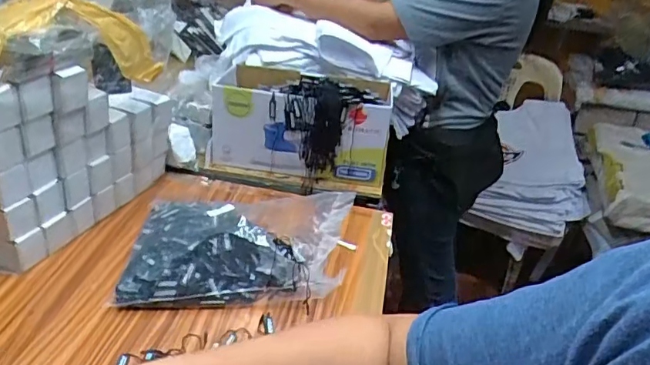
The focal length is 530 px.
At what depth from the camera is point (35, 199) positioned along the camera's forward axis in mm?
598

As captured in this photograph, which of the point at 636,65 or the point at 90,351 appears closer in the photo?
the point at 90,351

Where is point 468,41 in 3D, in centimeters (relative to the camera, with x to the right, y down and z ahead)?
(25.9, -25.5, 94.9)

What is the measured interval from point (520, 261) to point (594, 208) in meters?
0.361

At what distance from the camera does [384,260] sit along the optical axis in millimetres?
705

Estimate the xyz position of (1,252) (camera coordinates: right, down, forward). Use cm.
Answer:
(-36.8, 7.9, 59.8)

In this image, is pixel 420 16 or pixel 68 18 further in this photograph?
pixel 420 16

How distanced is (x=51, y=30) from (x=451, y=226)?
90.2 centimetres

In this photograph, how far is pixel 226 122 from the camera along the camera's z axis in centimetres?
81.8

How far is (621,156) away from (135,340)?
5.231ft

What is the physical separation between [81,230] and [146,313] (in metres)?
0.166

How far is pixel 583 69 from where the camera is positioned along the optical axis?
2161mm

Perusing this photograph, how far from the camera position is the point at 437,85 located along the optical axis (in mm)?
1025

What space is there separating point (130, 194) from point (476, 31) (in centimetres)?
64.6

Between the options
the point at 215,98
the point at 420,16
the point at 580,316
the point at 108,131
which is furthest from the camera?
the point at 420,16

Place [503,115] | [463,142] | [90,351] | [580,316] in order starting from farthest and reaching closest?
[503,115] → [463,142] → [90,351] → [580,316]

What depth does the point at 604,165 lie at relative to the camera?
1.600 m

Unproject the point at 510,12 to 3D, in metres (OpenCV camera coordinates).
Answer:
(0.329, -0.300, 0.930)

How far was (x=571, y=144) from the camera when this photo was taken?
6.560ft

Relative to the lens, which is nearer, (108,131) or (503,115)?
(108,131)

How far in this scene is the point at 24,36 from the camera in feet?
1.653

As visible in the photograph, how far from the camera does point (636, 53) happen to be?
196.4 cm

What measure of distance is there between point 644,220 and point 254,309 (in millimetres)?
1359
